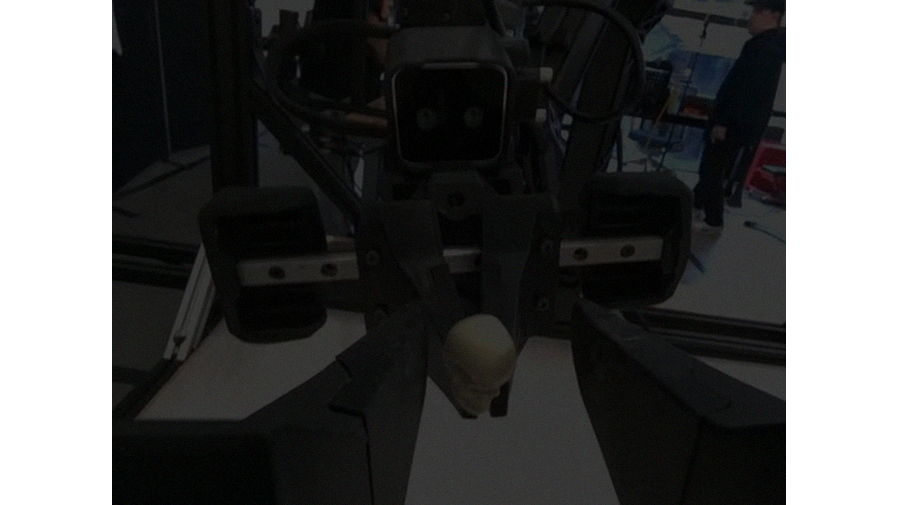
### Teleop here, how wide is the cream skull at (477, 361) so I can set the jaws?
1.6 cm

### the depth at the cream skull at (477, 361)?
10.3 cm

